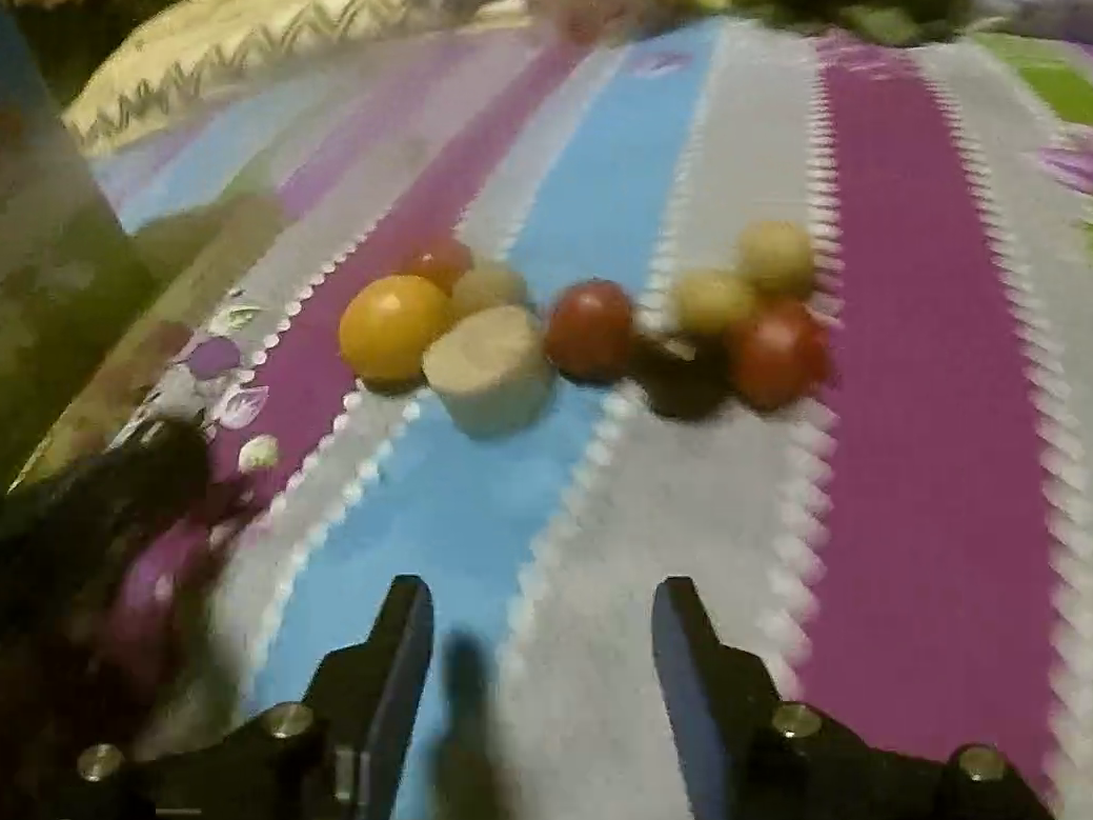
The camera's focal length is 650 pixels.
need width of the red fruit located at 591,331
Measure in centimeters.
2.6 cm
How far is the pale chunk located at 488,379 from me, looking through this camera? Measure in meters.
0.166 m
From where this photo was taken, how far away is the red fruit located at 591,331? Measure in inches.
6.7 in
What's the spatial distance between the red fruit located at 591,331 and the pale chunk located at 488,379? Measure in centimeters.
3.1 cm
